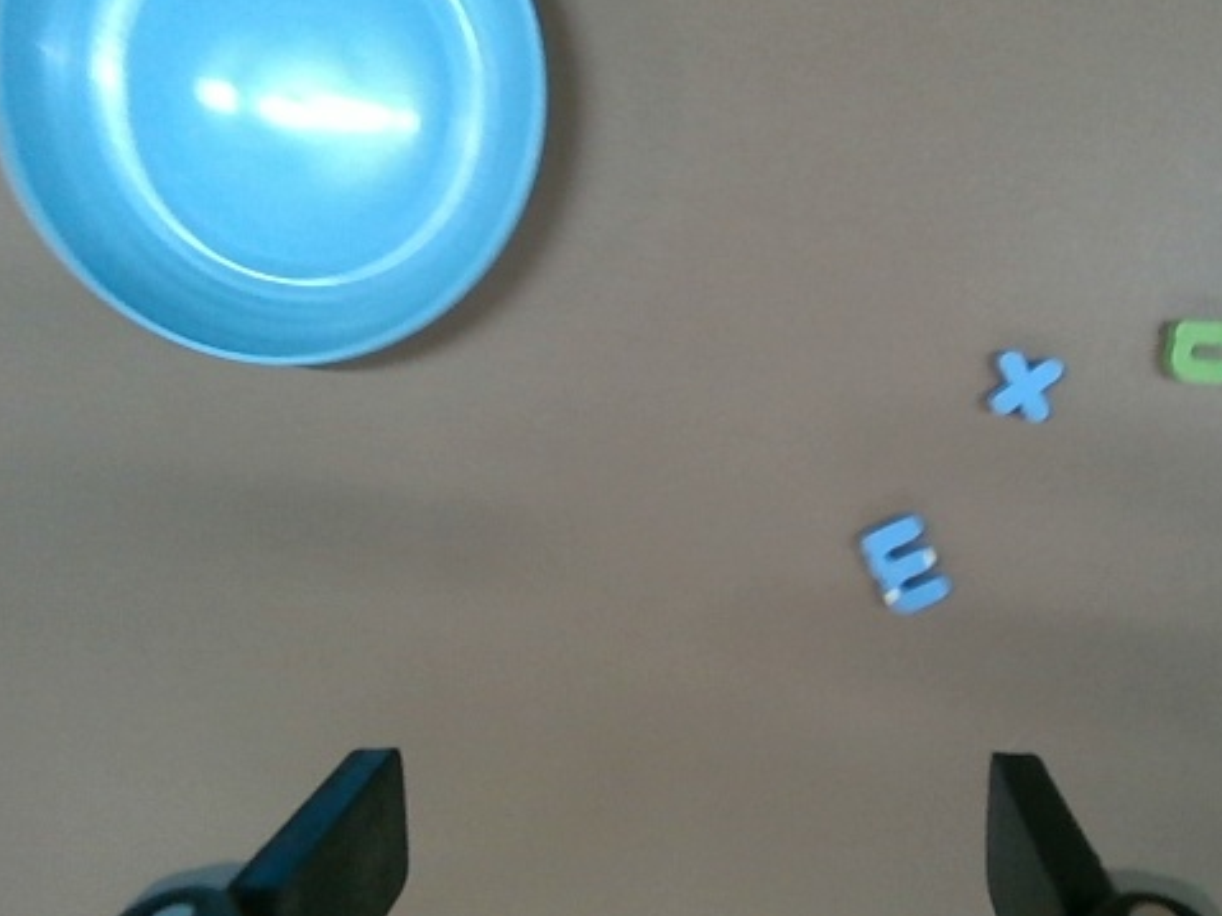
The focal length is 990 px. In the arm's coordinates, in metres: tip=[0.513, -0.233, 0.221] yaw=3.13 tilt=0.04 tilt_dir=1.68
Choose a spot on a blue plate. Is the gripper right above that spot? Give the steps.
Blue plate: at (266, 59)
Spot straight below the gripper: (730, 517)
Error right in the image ~ -0.167 m
Error up in the image ~ 0.178 m
Image right, in the arm's axes = (cos(yaw), sin(yaw)) = (cos(3.13), sin(3.13)) = (-1.000, 0.012)
Image up, in the arm's axes = (-sin(yaw), cos(yaw)) = (-0.012, -1.000)
Move = error right * image right + error up * image up = -0.167 * (-1.000, 0.012) + 0.178 * (-0.012, -1.000) = (0.165, -0.180) m
New position = tip + move = (0.513, -0.233) + (0.165, -0.180) = (0.678, -0.413) m
Length of the move = sqrt(0.165**2 + (-0.180)**2) = 0.244 m
Lined up (within 0.02 m)? 0.244 >= 0.02, so no
